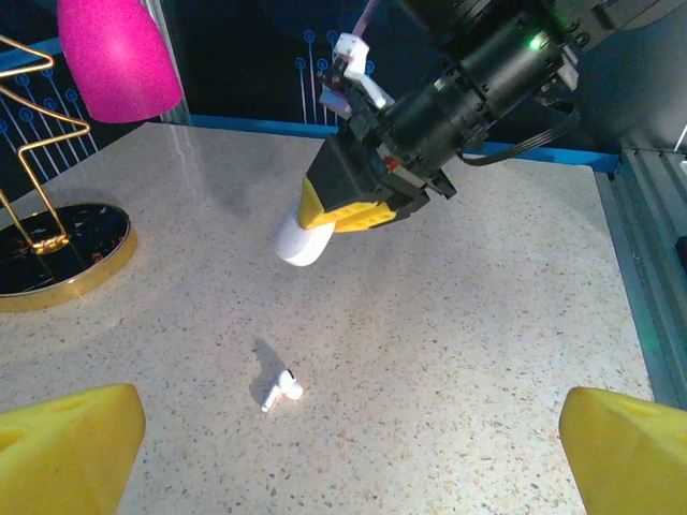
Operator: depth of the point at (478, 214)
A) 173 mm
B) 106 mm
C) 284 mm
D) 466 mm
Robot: D
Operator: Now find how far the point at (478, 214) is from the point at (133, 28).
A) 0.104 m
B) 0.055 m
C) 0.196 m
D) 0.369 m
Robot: D
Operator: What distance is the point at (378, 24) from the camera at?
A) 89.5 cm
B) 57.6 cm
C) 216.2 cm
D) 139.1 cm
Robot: B
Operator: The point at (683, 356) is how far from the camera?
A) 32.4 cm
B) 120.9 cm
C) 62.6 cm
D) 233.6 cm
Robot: A
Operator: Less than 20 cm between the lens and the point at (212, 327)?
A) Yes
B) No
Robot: B
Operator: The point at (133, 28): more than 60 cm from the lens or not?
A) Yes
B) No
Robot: B
